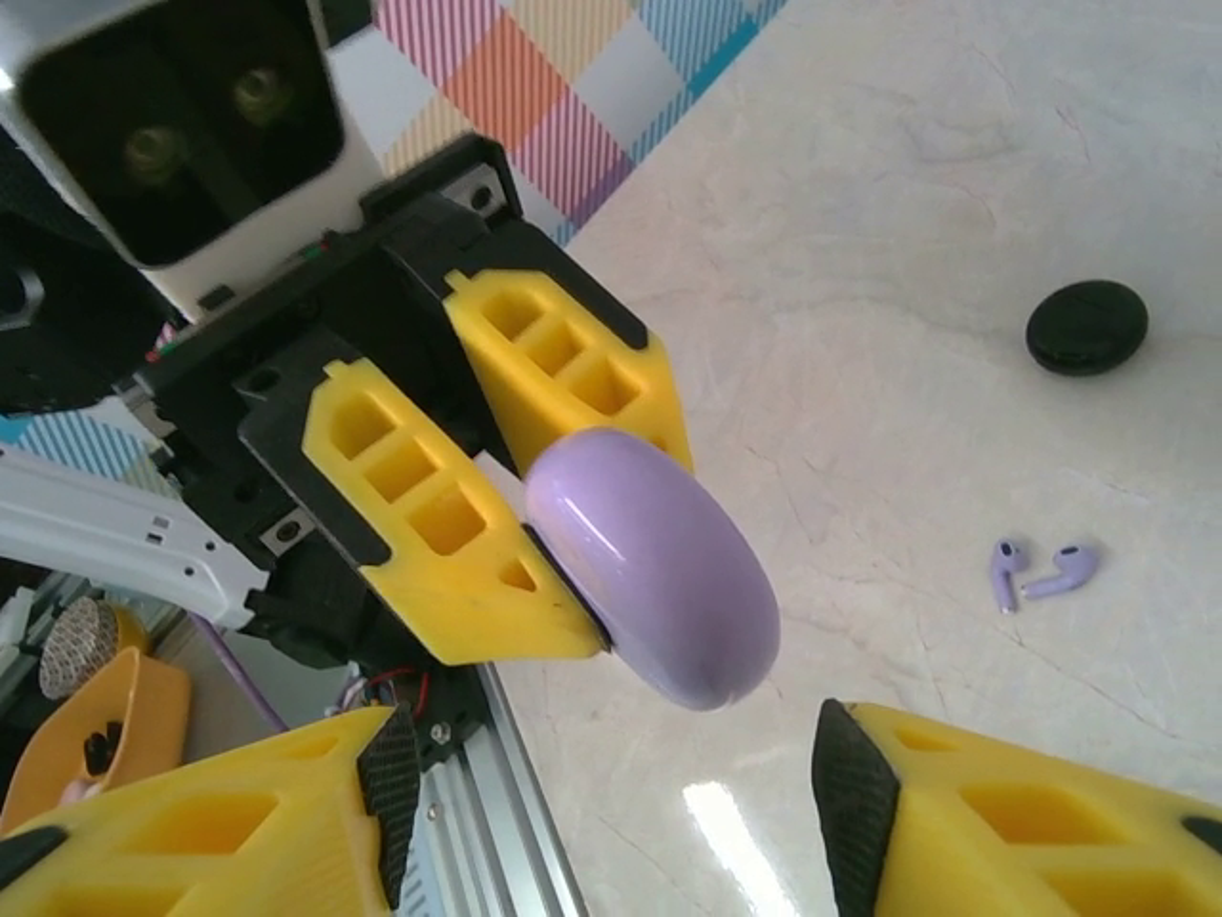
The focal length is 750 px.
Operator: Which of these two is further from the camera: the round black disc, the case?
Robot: The round black disc
